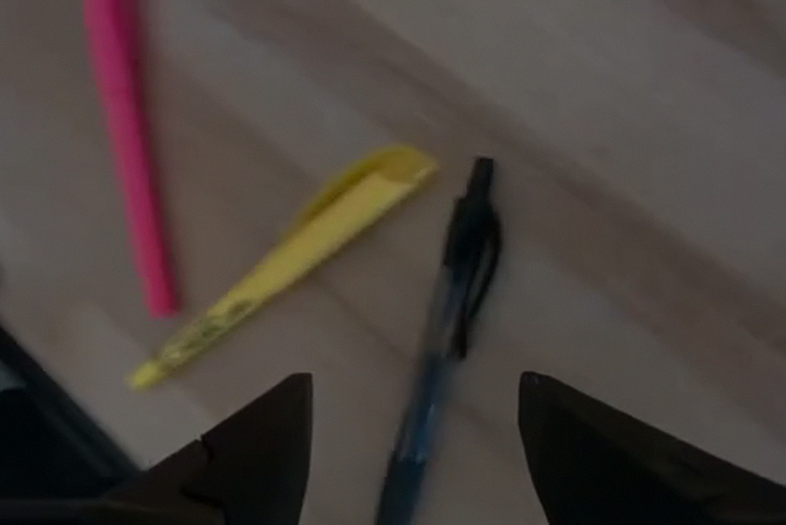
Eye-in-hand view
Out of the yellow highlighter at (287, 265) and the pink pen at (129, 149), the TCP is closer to the yellow highlighter.
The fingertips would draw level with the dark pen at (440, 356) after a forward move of four centimetres.
